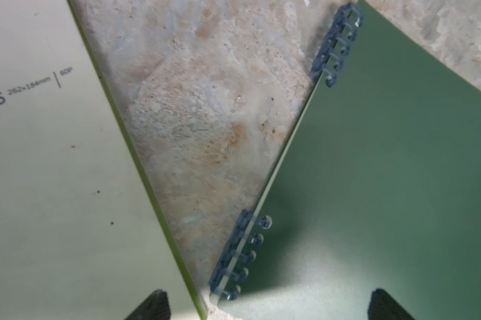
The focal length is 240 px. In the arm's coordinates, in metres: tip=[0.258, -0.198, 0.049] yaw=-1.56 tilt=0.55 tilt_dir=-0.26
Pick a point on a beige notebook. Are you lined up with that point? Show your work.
Beige notebook: at (56, 249)
Where the gripper would land: (257, 263)
Offset right in the image ≈ -0.103 m
Offset up in the image ≈ 0.013 m
Image right, in the arm's axes = (cos(yaw), sin(yaw)) = (cos(-1.56), sin(-1.56)) = (0.011, -1.000)
Image up, in the arm's axes = (-sin(yaw), cos(yaw)) = (1.000, 0.011)
Move = offset right × image right + offset up × image up = -0.103 × (0.011, -1.000) + 0.013 × (1.000, 0.011) = (0.012, 0.103) m
New position = tip + move = (0.258, -0.198) + (0.012, 0.103) = (0.270, -0.095) m
Length of the move = √(0.012² + 0.103²) = 0.104 m
Lined up (within 0.02 m)? 0.104 ≥ 0.02, so no
